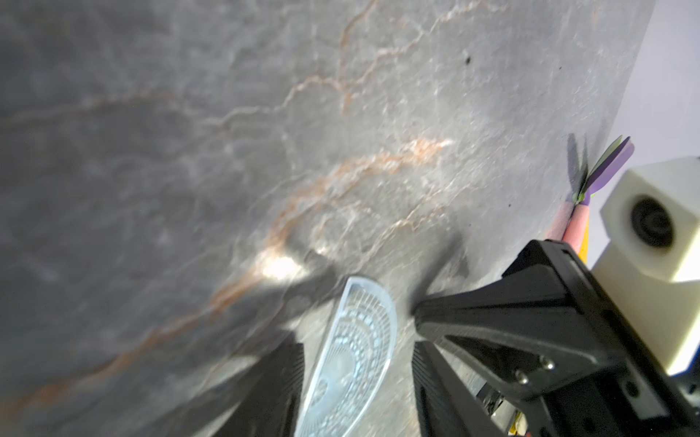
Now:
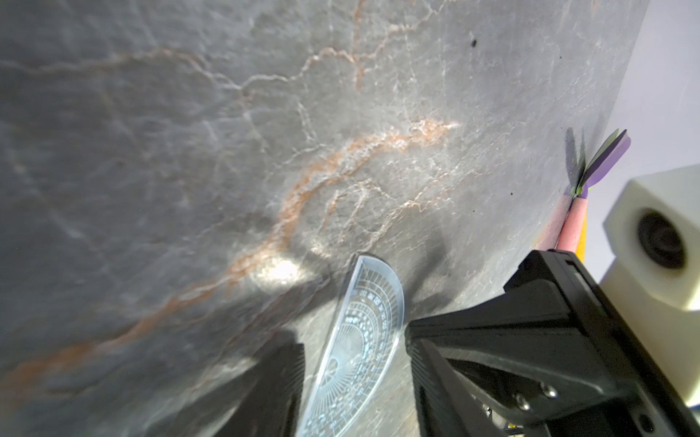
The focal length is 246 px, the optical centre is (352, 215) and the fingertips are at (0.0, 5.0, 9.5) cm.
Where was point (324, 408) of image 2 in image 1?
[314, 428]
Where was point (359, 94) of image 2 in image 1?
[347, 119]
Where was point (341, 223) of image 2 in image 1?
[330, 246]
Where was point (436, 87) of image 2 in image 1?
[428, 107]
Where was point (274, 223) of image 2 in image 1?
[259, 251]
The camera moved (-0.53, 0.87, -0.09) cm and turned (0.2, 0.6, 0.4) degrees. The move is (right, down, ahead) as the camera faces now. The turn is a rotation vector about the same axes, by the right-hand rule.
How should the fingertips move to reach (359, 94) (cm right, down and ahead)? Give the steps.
Same point in image 1: (347, 119)
Lens distortion: small, but non-square pixels can throw off triangulation
Estimated depth ≈ 8.4 cm
Right of the camera ≈ 0.3 cm
Down from the camera ≈ -3.9 cm
Offset = (right, down, depth) - fingertips = (0.3, -3.9, 8.4) - (0.0, 5.0, 9.5) = (0.3, -8.9, -1.1) cm
Would closing now pinch that exact spot? no
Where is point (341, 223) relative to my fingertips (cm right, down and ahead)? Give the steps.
Same point in image 1: (330, 246)
Lens distortion: small, but non-square pixels can throw off triangulation
Estimated depth ≈ 9.5 cm
Right of the camera = (x - centre x) · depth / focal length = (341 - 352) · 9.5 / 246 = -0.4 cm
Down from the camera = (y - centre y) · depth / focal length = (223 - 215) · 9.5 / 246 = 0.3 cm
Offset = (right, down, depth) - fingertips = (-0.4, 0.3, 9.5) - (0.0, 5.0, 9.5) = (-0.4, -4.7, 0.0) cm
Would closing now pinch that exact spot? no
